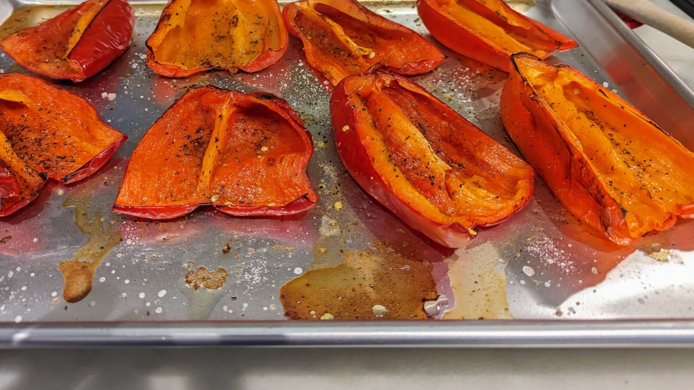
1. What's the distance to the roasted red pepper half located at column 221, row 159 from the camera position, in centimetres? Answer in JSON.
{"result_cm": 28.1}
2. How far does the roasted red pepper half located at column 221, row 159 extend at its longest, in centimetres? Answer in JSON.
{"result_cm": 9.5}
